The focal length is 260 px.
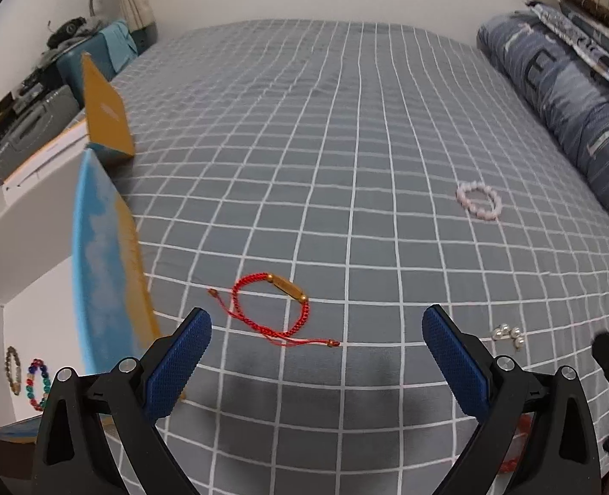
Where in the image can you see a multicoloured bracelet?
[37,383]

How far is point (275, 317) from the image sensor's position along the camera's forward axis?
21.6 centimetres

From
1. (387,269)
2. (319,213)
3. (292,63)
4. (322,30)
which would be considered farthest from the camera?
(322,30)

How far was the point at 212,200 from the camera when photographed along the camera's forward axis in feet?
0.967

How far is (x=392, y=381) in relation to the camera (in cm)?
18.4

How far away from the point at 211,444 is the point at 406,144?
0.445 metres

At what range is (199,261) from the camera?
0.812ft

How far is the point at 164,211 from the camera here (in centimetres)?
28.7

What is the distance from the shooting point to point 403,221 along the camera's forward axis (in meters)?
0.273

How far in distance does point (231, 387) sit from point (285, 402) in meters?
0.046

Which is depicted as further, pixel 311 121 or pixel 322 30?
pixel 322 30

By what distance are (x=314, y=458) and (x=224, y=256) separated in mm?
200

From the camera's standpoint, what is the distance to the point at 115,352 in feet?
0.394

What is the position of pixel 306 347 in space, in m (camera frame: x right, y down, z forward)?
(0.001, 0.081, 0.202)

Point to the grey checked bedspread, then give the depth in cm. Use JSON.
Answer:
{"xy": [361, 151], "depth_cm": 34.9}

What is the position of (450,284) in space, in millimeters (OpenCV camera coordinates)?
(141, 37, 226)

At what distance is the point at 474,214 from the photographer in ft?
0.907

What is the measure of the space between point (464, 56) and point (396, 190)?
79.6 centimetres

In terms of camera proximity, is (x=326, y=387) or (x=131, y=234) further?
(x=131, y=234)
